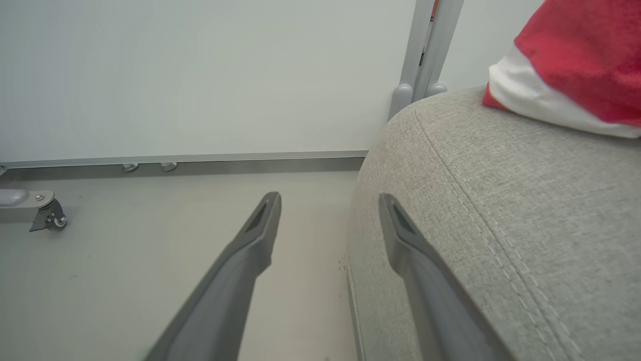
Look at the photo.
The camera is separated from the spot at 357,159 by 63 centimeters.
Looking at the spot at 113,155 and the spot at 482,193, the camera sits closer to the spot at 482,193.
A straight line from the spot at 113,155 to the spot at 482,193 would be 67 centimeters long.
The seat at pixel 501,210 appears at a camera distance of 12 centimeters.
The camera depth at the spot at 232,27 is 38 centimeters.
Between the spot at 232,27 and the seat at pixel 501,210, the distance is 43 centimeters.
